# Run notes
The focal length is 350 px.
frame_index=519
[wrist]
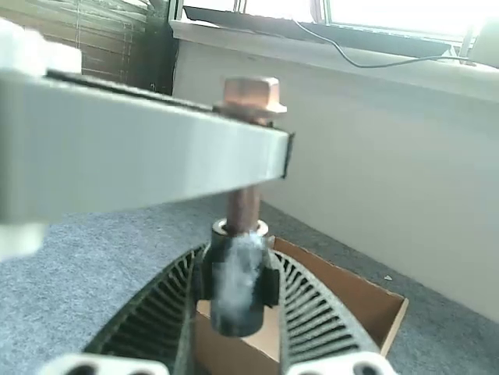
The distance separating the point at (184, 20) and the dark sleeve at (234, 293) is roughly 68 cm.
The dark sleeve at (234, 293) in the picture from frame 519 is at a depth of 11 cm.
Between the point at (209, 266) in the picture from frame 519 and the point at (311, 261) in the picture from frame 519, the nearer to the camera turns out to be the point at (209, 266) in the picture from frame 519.
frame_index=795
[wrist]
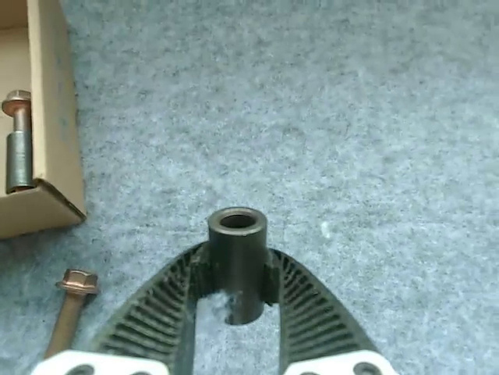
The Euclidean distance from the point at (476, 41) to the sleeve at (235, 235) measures 23 cm.
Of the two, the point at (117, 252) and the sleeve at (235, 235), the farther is the point at (117, 252).
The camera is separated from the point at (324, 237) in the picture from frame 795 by 19 cm.
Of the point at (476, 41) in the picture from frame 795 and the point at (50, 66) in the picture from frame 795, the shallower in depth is the point at (50, 66) in the picture from frame 795.
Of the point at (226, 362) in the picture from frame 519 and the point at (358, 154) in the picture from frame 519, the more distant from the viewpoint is the point at (358, 154) in the picture from frame 519.
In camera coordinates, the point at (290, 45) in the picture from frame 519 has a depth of 51 cm.
